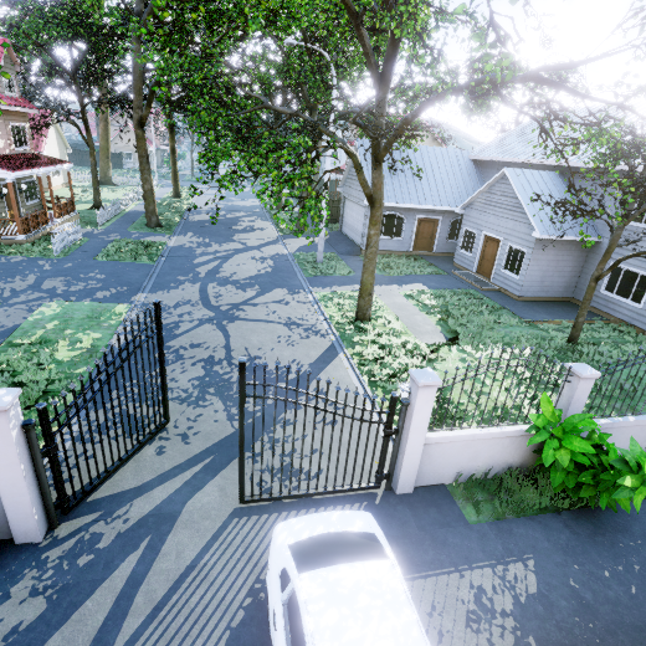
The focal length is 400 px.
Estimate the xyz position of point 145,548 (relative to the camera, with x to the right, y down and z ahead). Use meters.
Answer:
(-2.74, 3.50, 6.19)

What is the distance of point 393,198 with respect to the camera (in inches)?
920

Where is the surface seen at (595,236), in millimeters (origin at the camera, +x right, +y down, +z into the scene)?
(11961, -3788, 17339)

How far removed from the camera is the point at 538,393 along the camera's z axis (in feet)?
35.9

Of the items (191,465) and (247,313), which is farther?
(247,313)

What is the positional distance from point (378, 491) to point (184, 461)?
152 inches

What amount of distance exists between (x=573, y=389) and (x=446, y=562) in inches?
157

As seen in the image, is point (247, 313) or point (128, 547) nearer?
point (128, 547)

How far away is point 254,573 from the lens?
5973mm

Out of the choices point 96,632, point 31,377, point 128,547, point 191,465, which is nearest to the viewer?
point 96,632

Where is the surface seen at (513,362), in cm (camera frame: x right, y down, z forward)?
(608, 124, 1261)

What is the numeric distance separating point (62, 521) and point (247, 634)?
11.8ft

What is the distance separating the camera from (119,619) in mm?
5266

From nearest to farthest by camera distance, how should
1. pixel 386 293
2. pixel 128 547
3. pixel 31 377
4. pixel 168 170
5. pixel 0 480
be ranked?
1. pixel 0 480
2. pixel 128 547
3. pixel 31 377
4. pixel 386 293
5. pixel 168 170

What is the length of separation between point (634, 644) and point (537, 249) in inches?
598

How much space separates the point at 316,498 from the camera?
24.1ft

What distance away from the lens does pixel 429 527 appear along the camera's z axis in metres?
6.98

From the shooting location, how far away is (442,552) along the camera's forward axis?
21.5 ft

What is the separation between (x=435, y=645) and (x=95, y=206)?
33.6 metres

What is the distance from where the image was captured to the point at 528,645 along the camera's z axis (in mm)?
5384

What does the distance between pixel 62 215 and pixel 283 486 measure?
80.3 feet

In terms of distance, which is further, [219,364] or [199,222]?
[199,222]

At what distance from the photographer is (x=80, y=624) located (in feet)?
17.0
